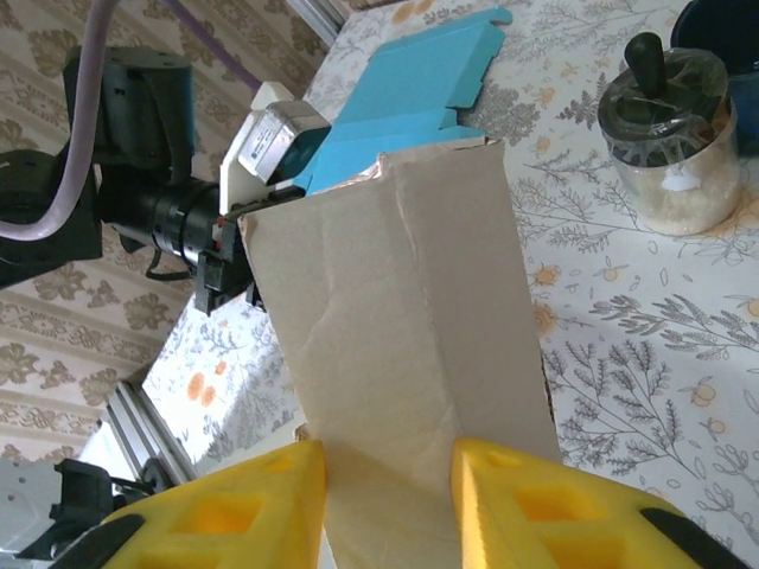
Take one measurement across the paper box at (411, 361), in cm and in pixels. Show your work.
True span ≈ 5.0 cm
Endpoints: (296, 383), (536, 339)
Span in the image = √((536 - 296)² + (383 - 339)²) = 244 px
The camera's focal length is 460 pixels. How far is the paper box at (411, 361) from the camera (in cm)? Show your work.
Depth = focal length × true span / span in the image = 460 × 5.0 / 244 = 9.4 cm
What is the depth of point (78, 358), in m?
0.726
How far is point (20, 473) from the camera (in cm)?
41.5
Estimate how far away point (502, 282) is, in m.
0.093
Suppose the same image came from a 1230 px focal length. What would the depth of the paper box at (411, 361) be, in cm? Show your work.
Depth = focal length × true span / span in the image = 1230 × 5.0 / 244 = 25.2 cm
